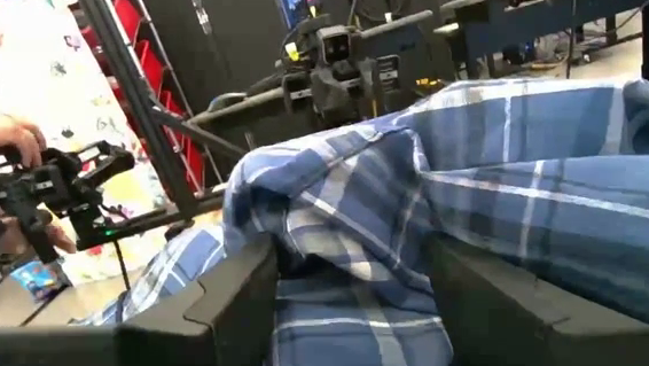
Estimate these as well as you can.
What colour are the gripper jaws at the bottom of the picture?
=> Black
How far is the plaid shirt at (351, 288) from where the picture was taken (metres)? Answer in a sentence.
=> The camera depth at the plaid shirt at (351, 288) is 0.103 m.
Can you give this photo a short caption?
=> Gripper holding up checked fabric
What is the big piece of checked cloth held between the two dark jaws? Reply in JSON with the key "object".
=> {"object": "plaid shirt"}
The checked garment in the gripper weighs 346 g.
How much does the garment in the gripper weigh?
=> The garment weighs 346 g.
